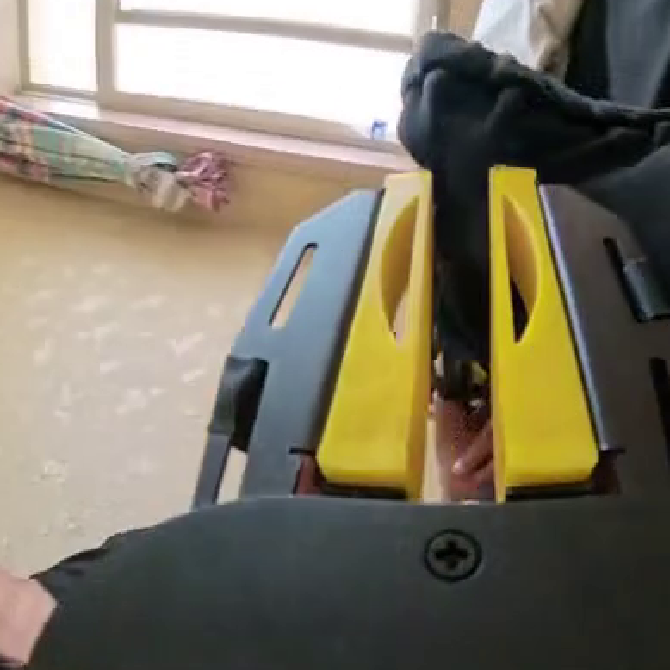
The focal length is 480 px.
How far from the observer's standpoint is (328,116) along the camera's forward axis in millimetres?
1824

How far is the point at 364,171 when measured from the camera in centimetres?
173.8

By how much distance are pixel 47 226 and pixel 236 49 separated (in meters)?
1.132

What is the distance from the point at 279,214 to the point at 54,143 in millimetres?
1145

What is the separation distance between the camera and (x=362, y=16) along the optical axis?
155.2 cm

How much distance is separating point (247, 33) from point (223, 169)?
0.567 m

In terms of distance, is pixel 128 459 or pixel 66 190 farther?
pixel 66 190

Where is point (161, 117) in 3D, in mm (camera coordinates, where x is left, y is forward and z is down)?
(831, 2008, -914)

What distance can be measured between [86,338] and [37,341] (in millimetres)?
173

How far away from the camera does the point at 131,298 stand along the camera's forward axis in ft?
5.451

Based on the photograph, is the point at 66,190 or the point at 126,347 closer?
the point at 126,347

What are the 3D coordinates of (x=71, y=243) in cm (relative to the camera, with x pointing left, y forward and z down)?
(109.9, 187.5, -30.2)

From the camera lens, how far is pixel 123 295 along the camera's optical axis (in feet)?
5.469

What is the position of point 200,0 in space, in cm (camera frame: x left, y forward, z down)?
(64.0, 167.9, -131.6)

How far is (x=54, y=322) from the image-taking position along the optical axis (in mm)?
1533

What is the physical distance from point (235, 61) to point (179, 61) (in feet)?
0.928

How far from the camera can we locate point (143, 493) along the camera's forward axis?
44.55 inches

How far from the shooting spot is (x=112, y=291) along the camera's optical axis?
5.486ft

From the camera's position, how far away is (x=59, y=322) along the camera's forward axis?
1531mm

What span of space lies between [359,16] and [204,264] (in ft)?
3.668
